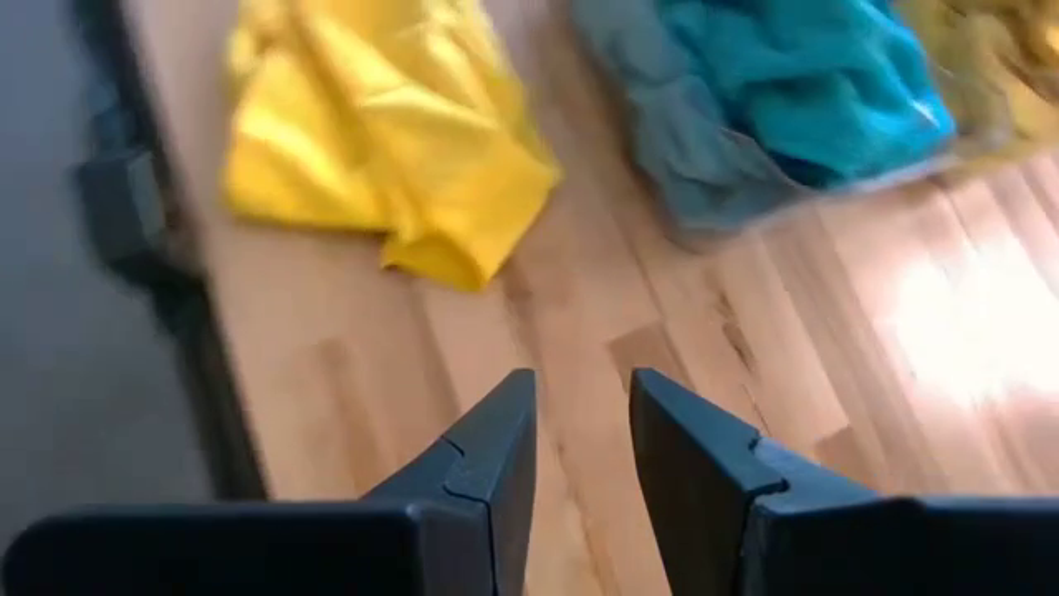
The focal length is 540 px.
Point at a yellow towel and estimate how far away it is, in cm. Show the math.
Location: (388, 143)
Opposite edges: (230, 144), (543, 144)
Span in pixels = 543 − 230 = 313 px
Physical span ≈ 16.4 cm
Distance = focal length × physical span / span in pixels = 540 × 16.4 / 313 = 28.3 cm
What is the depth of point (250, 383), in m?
0.255
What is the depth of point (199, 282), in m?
0.258
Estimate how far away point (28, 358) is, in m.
0.235
